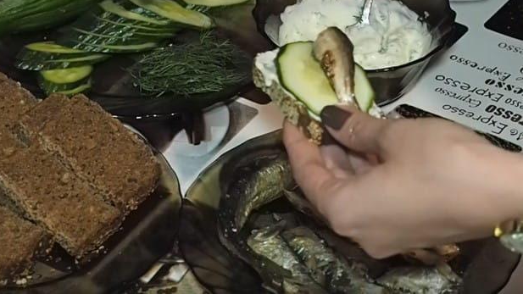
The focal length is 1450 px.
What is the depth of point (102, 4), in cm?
102.6
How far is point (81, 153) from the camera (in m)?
0.89
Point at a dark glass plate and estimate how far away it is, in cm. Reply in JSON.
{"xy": [116, 74], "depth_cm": 98.2}
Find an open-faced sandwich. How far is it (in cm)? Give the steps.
Position in the image: (314, 80)
Endpoints: (253, 73), (372, 88)
Span in pixels = √((372 − 253)² + (88 − 73)²) = 120 px
True span ≈ 6.9 cm
Distance = focal length × true span / span in pixels = 1450 × 6.9 / 120 = 83.4 cm
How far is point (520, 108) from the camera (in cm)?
96.2
